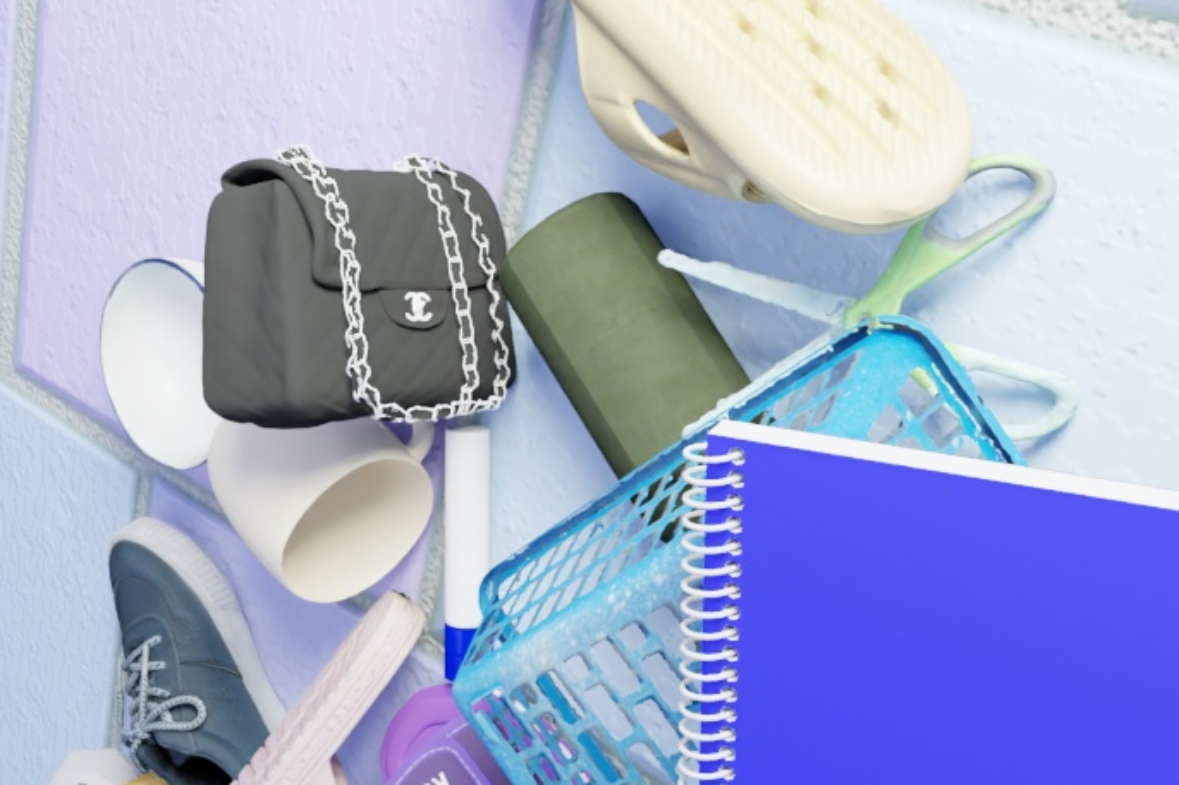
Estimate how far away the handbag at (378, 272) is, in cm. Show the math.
Opposite edges: (202, 304), (509, 305)
Real size ~ 14.2 cm
Size in the image = sqrt((509 - 202)**2 + (305 - 304)**2) = 307 px
Focal length ~ 1580 px
Depth = focal length * real size / size in the image = 1580 * 14.2 / 307 = 73.1 cm
